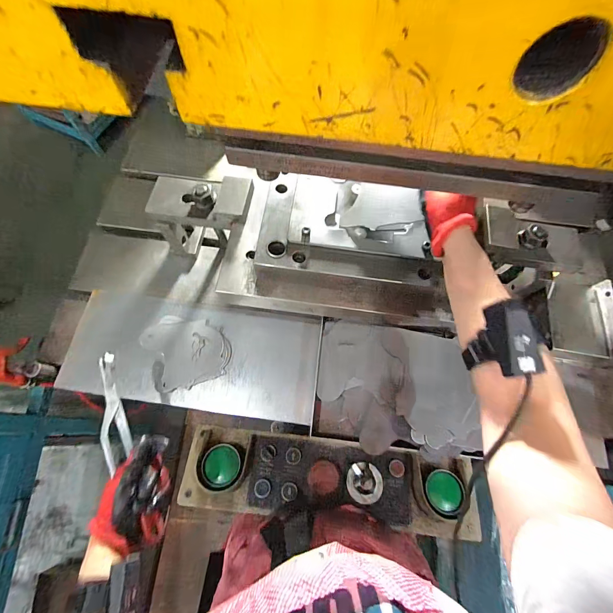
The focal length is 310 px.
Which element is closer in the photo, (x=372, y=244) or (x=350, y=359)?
(x=372, y=244)

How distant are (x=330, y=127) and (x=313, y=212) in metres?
0.36

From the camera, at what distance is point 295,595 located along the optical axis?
24.2cm

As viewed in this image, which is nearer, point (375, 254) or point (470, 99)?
point (470, 99)

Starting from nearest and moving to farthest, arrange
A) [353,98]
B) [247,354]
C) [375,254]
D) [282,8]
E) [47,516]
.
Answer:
[282,8], [353,98], [375,254], [247,354], [47,516]

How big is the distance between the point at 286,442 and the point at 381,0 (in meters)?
0.65

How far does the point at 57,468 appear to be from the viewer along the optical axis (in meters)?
1.19

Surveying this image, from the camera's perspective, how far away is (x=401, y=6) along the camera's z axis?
3.67 inches

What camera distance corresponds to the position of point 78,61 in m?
0.12

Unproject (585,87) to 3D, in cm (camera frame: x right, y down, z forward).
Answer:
(9.6, -7.6, 10.8)

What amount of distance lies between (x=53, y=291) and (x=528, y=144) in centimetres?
78.6

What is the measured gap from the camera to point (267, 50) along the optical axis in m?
0.11

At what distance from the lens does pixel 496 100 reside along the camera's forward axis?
115mm

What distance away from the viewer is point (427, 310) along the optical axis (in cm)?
48.1

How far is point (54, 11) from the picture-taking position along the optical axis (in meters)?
0.10

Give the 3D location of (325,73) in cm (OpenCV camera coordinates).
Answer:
(0.7, -8.5, 11.3)

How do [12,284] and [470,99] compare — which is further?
[12,284]

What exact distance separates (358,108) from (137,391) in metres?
0.59

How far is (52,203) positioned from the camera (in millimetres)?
615

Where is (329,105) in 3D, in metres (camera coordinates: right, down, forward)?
(0.009, -0.080, 0.125)

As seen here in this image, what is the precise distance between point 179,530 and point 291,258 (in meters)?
1.25

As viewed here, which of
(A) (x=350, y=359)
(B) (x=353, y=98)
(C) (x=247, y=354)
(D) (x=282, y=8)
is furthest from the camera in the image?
(C) (x=247, y=354)

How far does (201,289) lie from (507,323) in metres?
0.55
